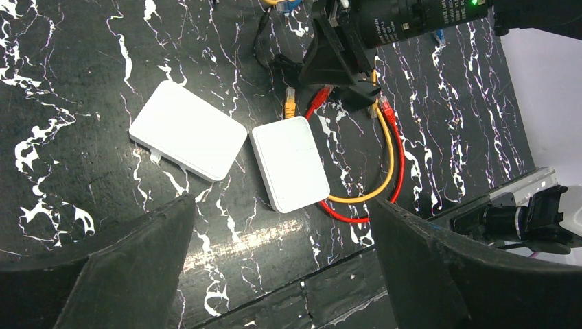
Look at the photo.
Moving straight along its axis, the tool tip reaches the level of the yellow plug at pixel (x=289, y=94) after 23.4 cm.
